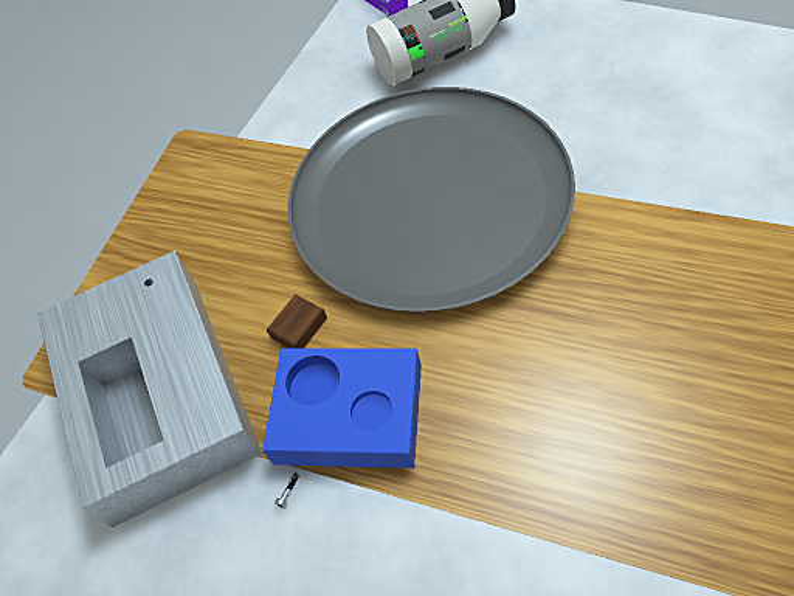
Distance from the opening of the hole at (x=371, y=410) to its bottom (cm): 0.5
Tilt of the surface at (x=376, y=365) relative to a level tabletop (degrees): 0
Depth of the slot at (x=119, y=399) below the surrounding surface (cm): 3.6
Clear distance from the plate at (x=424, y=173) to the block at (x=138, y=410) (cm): 7.6
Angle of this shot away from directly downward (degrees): 34
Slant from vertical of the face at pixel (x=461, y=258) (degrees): 90
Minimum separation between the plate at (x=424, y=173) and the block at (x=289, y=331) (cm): 1.6
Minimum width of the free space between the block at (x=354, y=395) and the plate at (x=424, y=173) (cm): 3.2
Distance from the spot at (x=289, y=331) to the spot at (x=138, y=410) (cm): 11.2
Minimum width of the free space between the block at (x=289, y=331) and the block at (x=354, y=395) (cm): 0.8
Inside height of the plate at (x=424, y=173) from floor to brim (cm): 1.1
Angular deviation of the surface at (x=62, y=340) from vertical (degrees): 90
